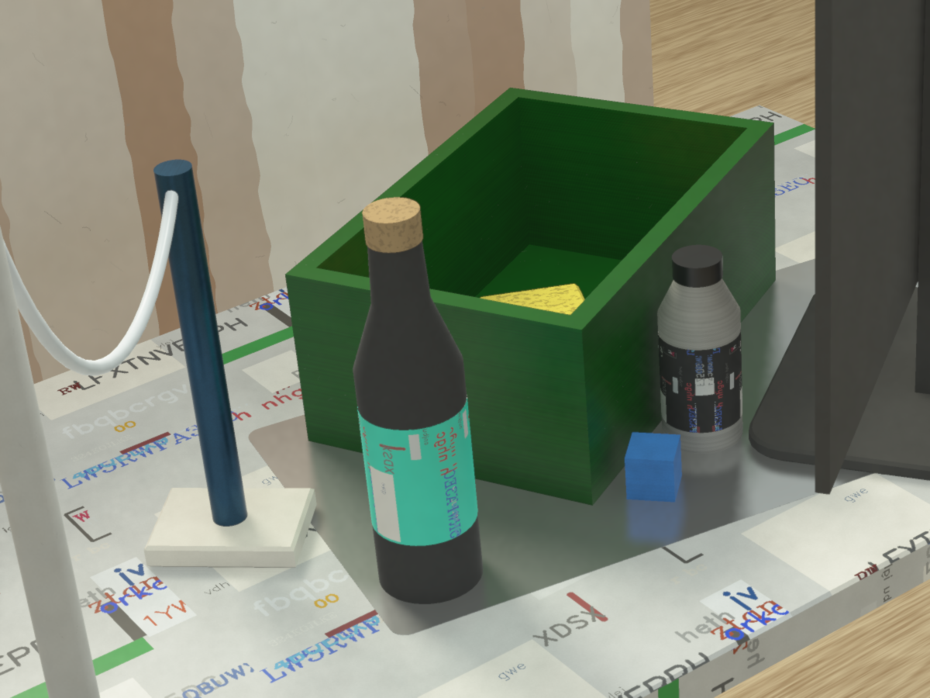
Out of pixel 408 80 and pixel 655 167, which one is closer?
pixel 655 167

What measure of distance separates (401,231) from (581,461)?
8.88 inches

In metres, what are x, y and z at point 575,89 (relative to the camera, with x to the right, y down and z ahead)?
(0.095, -0.224, 1.832)

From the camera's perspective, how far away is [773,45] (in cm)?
405.4

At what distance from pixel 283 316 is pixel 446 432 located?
0.383m

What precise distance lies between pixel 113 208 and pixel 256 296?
16.0 centimetres

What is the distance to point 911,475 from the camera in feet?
4.120

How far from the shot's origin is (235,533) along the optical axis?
1240mm

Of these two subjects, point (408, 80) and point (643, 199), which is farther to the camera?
point (408, 80)

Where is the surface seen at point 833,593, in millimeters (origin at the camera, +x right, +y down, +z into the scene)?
(203, 135, 1171)

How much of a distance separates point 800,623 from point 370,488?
0.247 meters

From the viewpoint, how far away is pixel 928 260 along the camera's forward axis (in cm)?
127.4

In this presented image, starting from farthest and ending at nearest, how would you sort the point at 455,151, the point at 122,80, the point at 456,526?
the point at 122,80, the point at 455,151, the point at 456,526

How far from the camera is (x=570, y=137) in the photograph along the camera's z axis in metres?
1.494

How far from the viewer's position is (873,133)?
43.41 inches

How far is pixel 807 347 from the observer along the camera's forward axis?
4.533 feet

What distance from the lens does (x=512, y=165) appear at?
151.0 cm
